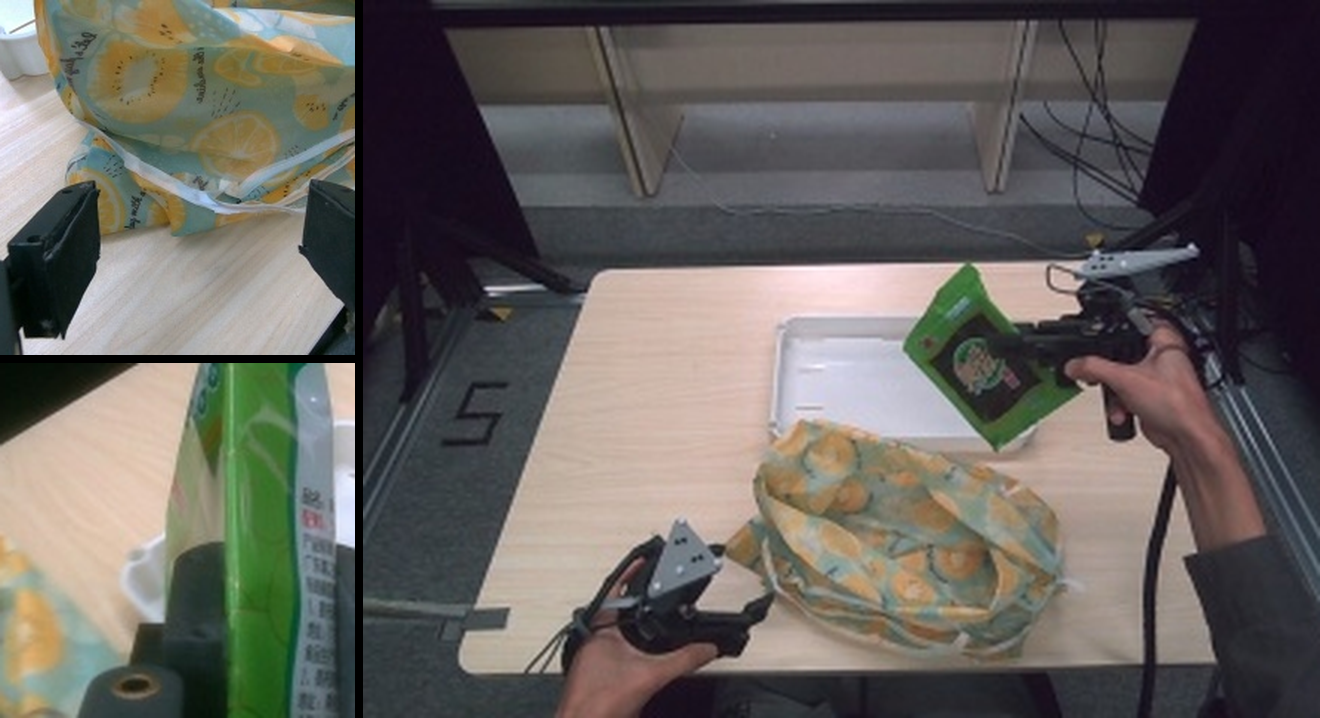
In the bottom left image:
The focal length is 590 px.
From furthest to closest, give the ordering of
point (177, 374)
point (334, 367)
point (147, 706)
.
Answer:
1. point (177, 374)
2. point (334, 367)
3. point (147, 706)

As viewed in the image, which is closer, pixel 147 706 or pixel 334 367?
pixel 147 706

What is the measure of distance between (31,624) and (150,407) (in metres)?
0.385

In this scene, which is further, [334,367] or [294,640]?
[334,367]

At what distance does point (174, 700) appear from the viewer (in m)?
0.070

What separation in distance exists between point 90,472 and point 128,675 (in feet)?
1.565

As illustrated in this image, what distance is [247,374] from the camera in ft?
0.281

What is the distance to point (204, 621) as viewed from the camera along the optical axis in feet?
0.268

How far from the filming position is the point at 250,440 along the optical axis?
0.277 feet

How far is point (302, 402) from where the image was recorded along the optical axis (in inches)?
3.44

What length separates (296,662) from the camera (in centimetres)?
8.1

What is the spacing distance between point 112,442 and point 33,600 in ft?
1.095

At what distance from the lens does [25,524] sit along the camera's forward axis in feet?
1.691

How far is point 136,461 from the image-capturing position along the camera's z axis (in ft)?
1.740

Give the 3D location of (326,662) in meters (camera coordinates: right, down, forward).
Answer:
(0.022, 0.018, 0.084)

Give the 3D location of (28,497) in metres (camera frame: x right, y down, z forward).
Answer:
(-0.133, -0.039, 0.541)

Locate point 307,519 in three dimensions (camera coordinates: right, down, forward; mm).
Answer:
(19, -3, 86)

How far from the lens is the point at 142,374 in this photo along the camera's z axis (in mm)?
638

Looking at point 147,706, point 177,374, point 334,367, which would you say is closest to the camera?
point 147,706

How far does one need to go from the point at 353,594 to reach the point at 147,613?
0.904ft

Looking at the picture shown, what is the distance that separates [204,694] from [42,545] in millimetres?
425
